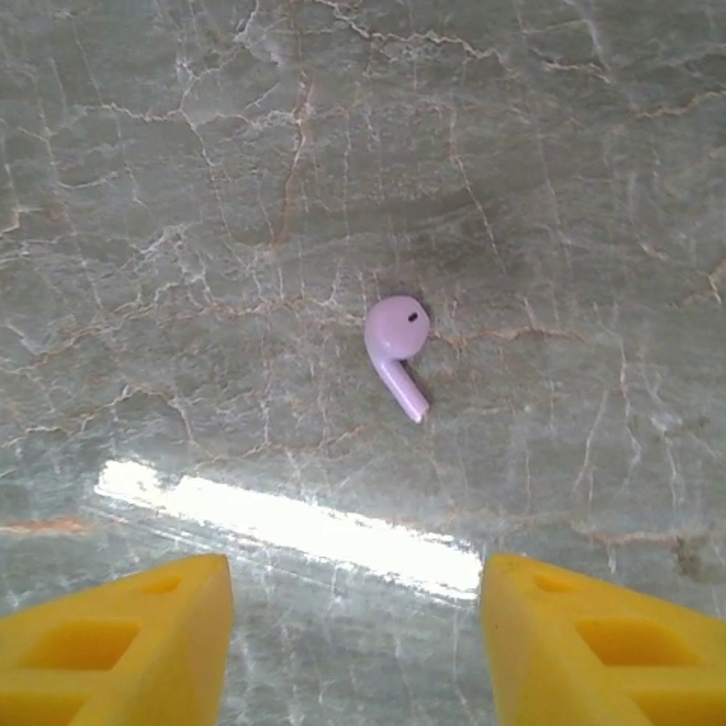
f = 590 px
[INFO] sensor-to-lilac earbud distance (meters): 0.15
